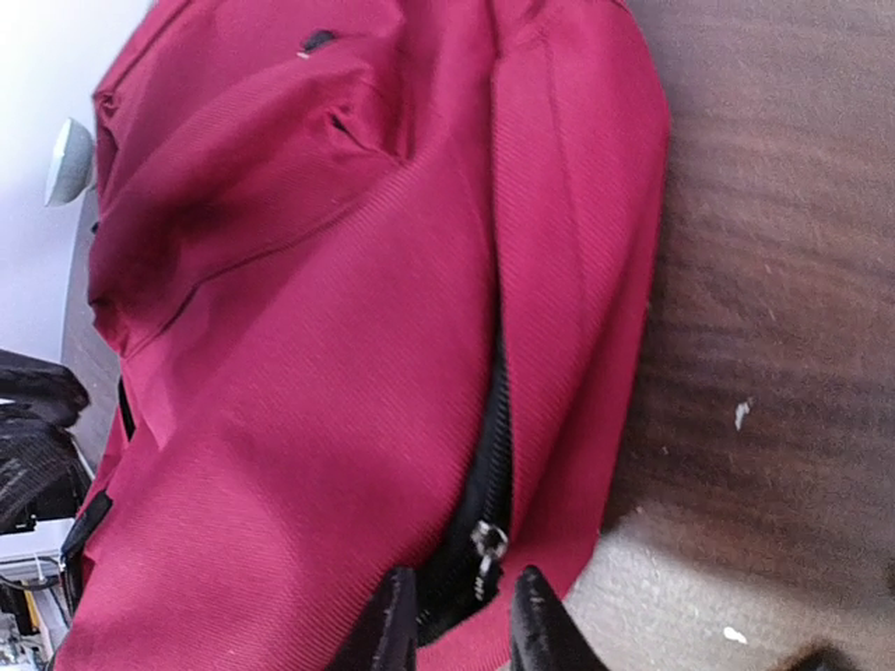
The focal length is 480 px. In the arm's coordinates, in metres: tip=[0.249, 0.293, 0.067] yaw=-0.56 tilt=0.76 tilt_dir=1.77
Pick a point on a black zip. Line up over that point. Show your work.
Black zip: at (457, 580)
Spot straight below the gripper: (462, 586)
Offset right in the picture ~ 0.001 m
Offset up in the picture ~ 0.003 m
Picture right, in the arm's axes = (cos(yaw), sin(yaw)) = (cos(-0.56), sin(-0.56)) = (0.847, -0.531)
Picture up, in the arm's axes = (-sin(yaw), cos(yaw)) = (0.531, 0.847)
Move = offset right * picture right + offset up * picture up = 0.001 * (0.847, -0.531) + 0.003 * (0.531, 0.847) = (0.002, 0.002) m
New position = tip + move = (0.249, 0.293) + (0.002, 0.002) = (0.251, 0.295) m
Length of the move = sqrt(0.002**2 + 0.002**2) = 0.003 m
Lined up before moving (within 0.02 m)? 0.003 < 0.02, so yes
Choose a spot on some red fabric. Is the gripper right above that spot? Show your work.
Red fabric: at (228, 248)
Spot straight below the gripper: (462, 586)
Offset right in the picture ~ -0.105 m
Offset up in the picture ~ 0.096 m
Picture right, in the arm's axes = (cos(yaw), sin(yaw)) = (cos(-0.56), sin(-0.56)) = (0.847, -0.531)
Picture up, in the arm's axes = (-sin(yaw), cos(yaw)) = (0.531, 0.847)
Move = offset right * picture right + offset up * picture up = -0.105 * (0.847, -0.531) + 0.096 * (0.531, 0.847) = (-0.038, 0.137) m
New position = tip + move = (0.249, 0.293) + (-0.038, 0.137) = (0.211, 0.430) m
Length of the move = sqrt((-0.038)**2 + 0.137**2) = 0.142 m
Lined up (within 0.02 m)? 0.142 >= 0.02, so no
